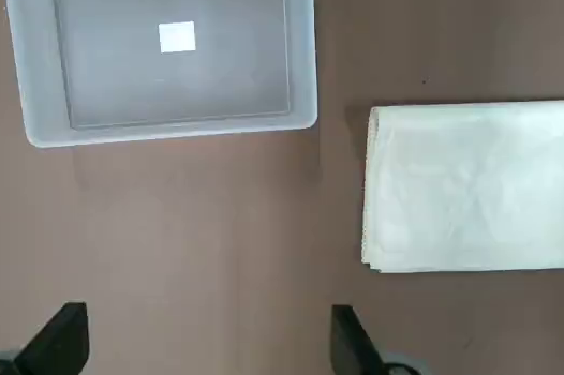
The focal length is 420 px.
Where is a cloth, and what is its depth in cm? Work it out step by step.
Pixel: (470, 191)
Endpoints: (467, 103), (470, 271)
Apparent span = sqrt((470 - 467)**2 + (271 - 103)**2) = 168 px
Actual span ~ 23.4 cm
Depth = focal length * actual span / apparent span = 420 * 23.4 / 168 = 58.5 cm
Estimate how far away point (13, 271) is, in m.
0.58
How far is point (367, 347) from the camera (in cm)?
11.0
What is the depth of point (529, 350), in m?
0.61
